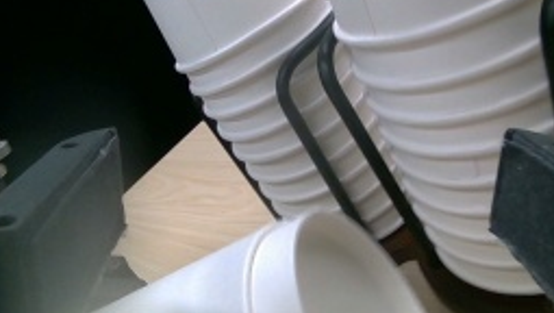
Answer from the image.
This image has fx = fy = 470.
1. Estimate depth: the spot at (435, 120). Tell me briefly.
Depth: 156 mm.
2. If I'm looking through this camera, how far away is the spot at (148, 64)? Tell me briefly.
Around 1378 mm.
3. Is the spot at (198, 135) nearer to the camera than the spot at (340, 211), or the other way round? Tell me briefly.
Closer: the spot at (340, 211)
4. does the spot at (170, 18) sit closer to the lens than the spot at (9, 116) does
Yes or no?
Yes
5. what depth is the spot at (420, 205) at
Tell me briefly.
198 mm or so.
